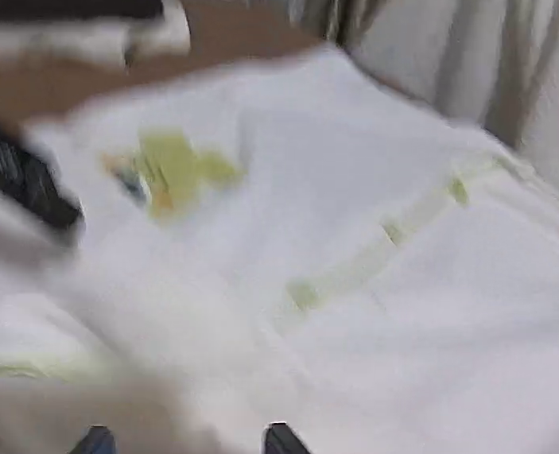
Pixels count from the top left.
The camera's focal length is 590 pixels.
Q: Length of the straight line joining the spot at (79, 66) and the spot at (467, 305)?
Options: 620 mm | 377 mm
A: 377 mm
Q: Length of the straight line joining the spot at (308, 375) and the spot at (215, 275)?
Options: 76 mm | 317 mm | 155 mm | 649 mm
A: 76 mm
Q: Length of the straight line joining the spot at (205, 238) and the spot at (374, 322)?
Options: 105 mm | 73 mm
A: 105 mm
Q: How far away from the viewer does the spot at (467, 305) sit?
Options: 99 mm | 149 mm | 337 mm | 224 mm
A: 337 mm
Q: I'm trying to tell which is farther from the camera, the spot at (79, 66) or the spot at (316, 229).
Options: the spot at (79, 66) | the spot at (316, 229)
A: the spot at (79, 66)
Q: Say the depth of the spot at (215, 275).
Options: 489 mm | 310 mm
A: 310 mm
